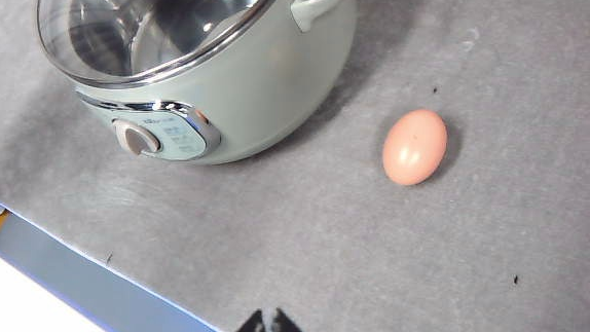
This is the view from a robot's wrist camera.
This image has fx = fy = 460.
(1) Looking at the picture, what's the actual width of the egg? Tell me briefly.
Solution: About 0.044m across.
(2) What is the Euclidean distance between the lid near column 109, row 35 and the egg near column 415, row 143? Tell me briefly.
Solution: Around 0.299m, point to point.
